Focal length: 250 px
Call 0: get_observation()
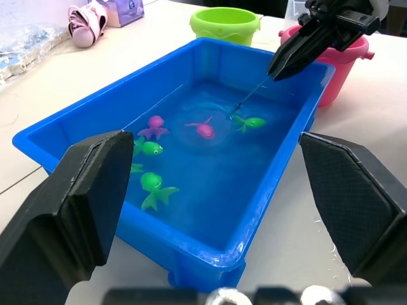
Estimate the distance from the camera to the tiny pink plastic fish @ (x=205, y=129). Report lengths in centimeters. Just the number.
28.9
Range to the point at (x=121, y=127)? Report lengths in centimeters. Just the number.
26.6
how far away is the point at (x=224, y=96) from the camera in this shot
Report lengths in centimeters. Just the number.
35.3
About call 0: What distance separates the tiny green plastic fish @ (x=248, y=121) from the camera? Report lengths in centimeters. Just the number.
30.4
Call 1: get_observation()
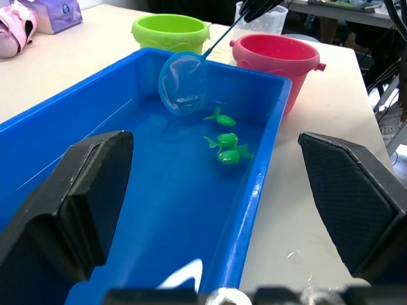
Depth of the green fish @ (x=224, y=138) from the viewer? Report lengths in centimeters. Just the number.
26.6
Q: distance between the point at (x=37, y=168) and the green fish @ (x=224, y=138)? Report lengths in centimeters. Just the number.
17.5
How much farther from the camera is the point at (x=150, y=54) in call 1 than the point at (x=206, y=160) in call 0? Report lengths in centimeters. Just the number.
5.3
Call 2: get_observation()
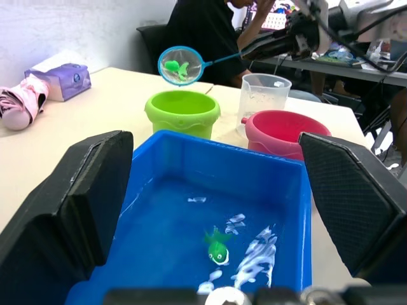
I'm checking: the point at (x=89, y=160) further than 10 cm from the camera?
no
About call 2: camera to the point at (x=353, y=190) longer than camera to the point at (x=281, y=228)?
no
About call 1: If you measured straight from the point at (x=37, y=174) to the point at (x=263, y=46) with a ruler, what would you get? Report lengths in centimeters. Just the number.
32.7
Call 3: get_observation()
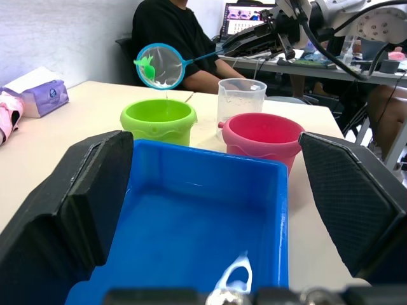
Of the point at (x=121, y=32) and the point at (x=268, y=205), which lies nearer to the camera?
point at (x=268, y=205)
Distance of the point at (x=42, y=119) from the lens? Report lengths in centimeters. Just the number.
55.8
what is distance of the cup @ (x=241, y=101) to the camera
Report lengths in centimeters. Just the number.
40.4
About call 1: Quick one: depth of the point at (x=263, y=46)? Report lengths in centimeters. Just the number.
36.4
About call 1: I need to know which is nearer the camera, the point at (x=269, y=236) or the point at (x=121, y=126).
point at (x=269, y=236)
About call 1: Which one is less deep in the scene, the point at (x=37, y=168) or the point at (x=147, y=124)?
point at (x=37, y=168)
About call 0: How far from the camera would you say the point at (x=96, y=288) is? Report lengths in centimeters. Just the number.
17.1
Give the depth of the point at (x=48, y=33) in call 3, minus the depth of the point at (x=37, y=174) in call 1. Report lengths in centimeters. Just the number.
45.8
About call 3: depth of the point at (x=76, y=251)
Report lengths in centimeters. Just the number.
6.1
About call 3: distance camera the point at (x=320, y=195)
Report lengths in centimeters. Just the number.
8.5
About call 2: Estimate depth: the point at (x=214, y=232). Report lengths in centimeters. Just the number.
26.2
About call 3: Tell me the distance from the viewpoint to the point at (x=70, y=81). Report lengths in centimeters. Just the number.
77.0
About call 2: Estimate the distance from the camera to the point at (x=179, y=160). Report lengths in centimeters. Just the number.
32.4
